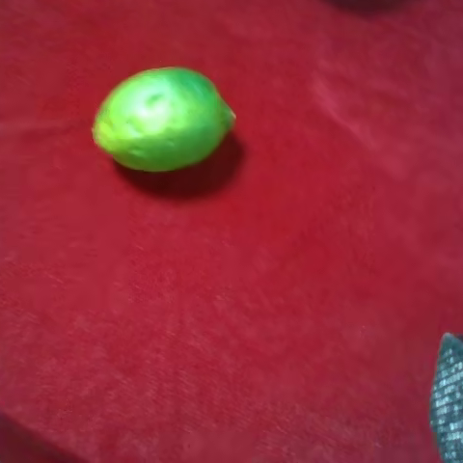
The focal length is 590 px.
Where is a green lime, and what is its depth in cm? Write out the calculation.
Location: (163, 118)
Edge pixels: (120, 163), (206, 77)
Size in the image = sqrt((206 - 120)**2 + (163 - 77)**2) = 122 px
Physical size ~ 7.7 cm
Distance from the camera = focal length * physical size / size in the image = 590 * 7.7 / 122 = 37.2 cm
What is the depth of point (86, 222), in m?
0.40
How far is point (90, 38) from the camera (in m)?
0.43
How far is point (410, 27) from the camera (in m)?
0.44
